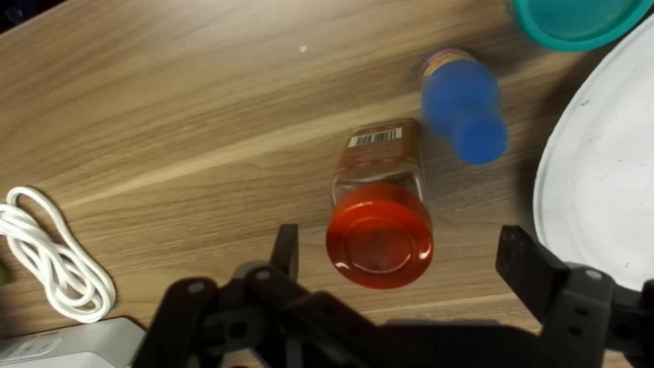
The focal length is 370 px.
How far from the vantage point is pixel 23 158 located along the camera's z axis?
0.305 m

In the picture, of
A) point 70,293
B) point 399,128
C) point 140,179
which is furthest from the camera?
point 70,293

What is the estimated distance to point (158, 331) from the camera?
0.090 metres

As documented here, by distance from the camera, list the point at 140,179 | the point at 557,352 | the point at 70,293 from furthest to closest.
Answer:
the point at 70,293 > the point at 140,179 > the point at 557,352

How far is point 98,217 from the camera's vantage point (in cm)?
31.9

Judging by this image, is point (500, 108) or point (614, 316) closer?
point (614, 316)

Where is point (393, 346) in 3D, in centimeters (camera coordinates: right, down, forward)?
(1.3, 3.3, 7.7)

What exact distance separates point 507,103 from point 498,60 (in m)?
0.026

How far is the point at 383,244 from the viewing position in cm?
14.9

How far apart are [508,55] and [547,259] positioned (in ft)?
0.423

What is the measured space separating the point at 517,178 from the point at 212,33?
212 mm

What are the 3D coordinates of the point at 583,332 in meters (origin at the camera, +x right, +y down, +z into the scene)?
(0.057, 0.033, 0.084)

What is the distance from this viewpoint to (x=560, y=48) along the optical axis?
0.504 ft

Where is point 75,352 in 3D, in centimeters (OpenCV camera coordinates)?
(-22.5, 14.8, 33.3)

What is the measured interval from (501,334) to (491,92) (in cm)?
9.4

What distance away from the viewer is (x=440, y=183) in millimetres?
248

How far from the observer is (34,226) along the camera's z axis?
32.5 centimetres

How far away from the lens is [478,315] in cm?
29.1

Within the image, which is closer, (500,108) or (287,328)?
(287,328)

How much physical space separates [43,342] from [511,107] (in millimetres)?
471

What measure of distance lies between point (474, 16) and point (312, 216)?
16.5 centimetres

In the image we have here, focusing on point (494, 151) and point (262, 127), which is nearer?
point (494, 151)

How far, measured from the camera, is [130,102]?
10.39 inches
